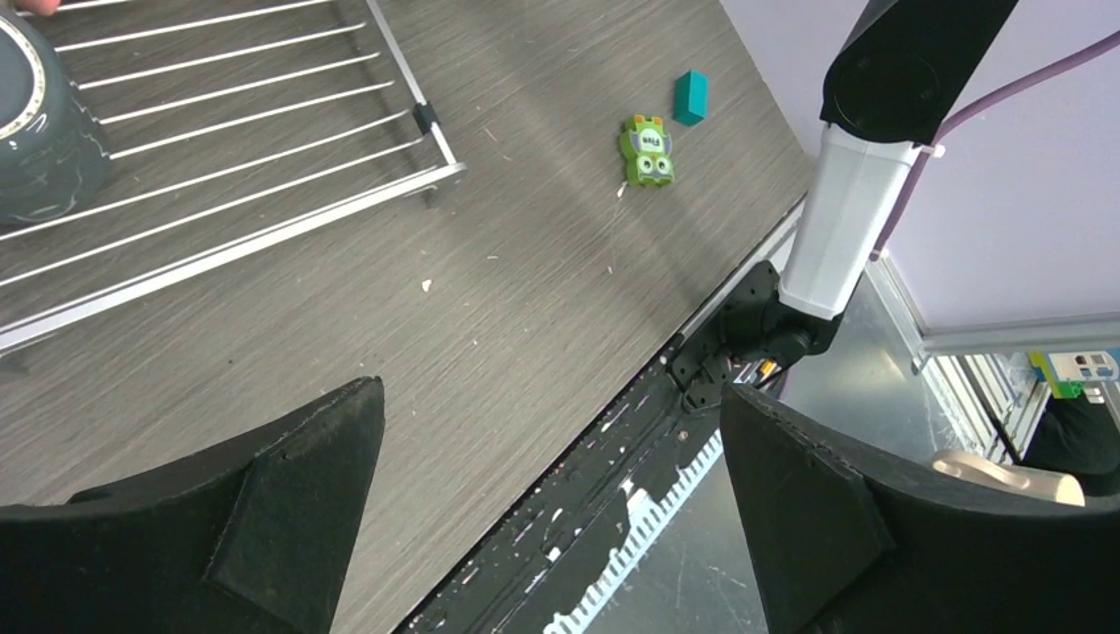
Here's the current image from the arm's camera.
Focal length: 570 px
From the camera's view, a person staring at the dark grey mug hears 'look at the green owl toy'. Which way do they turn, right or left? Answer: right
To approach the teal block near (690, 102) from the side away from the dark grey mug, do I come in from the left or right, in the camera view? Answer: right
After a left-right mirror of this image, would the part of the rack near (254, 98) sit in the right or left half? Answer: right
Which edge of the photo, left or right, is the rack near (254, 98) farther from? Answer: right
